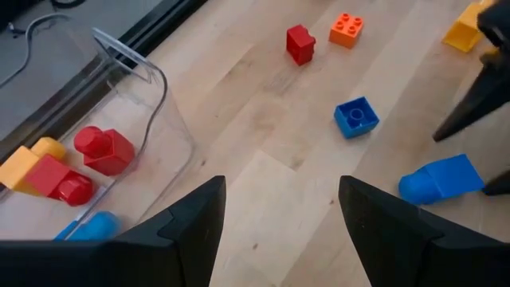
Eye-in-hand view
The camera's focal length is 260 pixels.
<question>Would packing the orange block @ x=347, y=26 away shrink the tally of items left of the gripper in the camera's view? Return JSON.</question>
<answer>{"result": "no"}</answer>
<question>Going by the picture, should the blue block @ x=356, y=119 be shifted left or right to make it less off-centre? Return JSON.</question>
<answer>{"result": "left"}</answer>
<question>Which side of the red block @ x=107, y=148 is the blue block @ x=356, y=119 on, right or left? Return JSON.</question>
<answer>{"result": "right"}</answer>
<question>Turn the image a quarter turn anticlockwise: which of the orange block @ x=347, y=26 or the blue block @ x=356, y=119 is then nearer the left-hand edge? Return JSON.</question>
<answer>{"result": "the orange block"}</answer>
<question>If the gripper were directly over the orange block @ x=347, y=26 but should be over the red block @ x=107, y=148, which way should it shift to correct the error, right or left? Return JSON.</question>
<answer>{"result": "left"}</answer>
